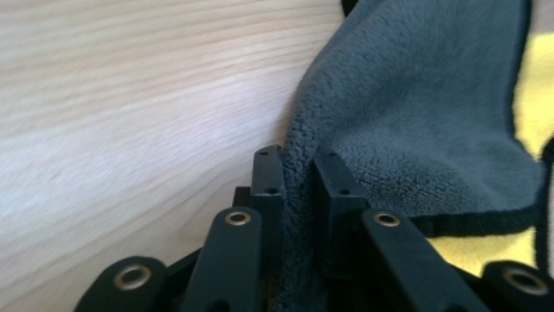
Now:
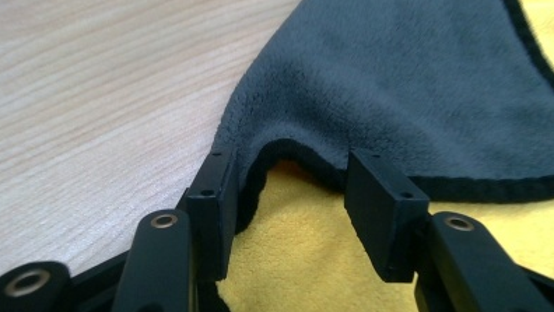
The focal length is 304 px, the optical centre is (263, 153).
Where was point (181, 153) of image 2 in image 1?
[250, 123]
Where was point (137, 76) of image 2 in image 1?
[206, 39]
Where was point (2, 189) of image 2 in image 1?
[76, 125]
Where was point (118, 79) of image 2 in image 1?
[187, 37]
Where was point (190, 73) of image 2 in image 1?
[256, 49]
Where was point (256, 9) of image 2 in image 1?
[311, 2]
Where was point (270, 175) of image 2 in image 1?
hidden
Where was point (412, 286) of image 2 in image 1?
hidden
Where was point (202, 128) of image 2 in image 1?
[268, 103]
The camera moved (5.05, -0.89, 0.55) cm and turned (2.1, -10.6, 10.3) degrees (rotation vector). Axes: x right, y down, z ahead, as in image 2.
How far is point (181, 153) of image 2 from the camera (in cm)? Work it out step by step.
Match in image 1: (250, 123)
Lens distortion: small
Corrected for the turn = (250, 123) rotated by (-2.1, 10.6, -10.3) degrees = (302, 132)
Parallax in x = 302 - 181 = 121 px
Pixels from centre = 302 - 263 = 39 px
Depth = (focal length * move right - pixels from centre * move ahead) / parallax = (304 * 5.05 - 39 * 0.55) / 121 = (1535.2 - 21.45) / 121 = 1513.75 / 121 = 12.5 cm
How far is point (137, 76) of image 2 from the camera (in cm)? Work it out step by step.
Match in image 1: (206, 39)
Lens distortion: small
Corrected for the turn = (206, 39) rotated by (-2.1, 10.6, -10.3) degrees = (245, 61)
Parallax in x = 245 - 137 = 108 px
Pixels from centre = 245 - 263 = -18 px
Depth = (focal length * move right - pixels from centre * move ahead) / parallax = (304 * 5.05 - (-18) * 0.55) / 108 = (1535.2 - (-9.9)) / 108 = 1545.1 / 108 = 14.3 cm
